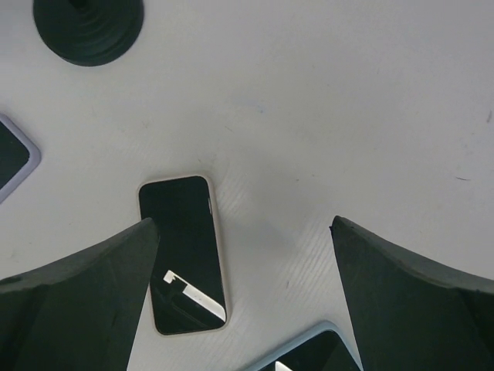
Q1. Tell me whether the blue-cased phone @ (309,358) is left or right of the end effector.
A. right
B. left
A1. A

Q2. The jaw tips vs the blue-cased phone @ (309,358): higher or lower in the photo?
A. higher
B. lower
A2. A

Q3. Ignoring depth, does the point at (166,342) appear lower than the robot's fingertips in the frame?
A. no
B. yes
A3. B

